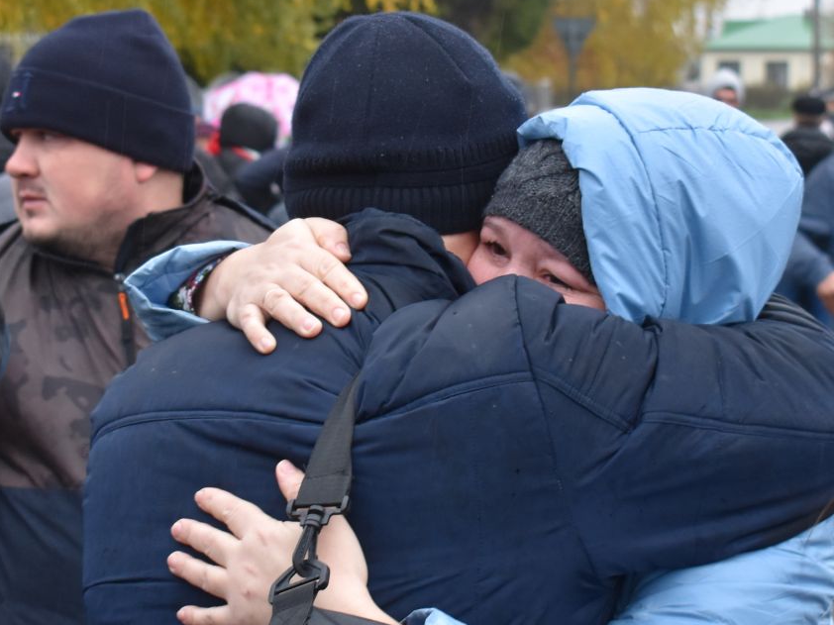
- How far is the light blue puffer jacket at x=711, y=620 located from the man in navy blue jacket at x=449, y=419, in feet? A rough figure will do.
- 1 foot.
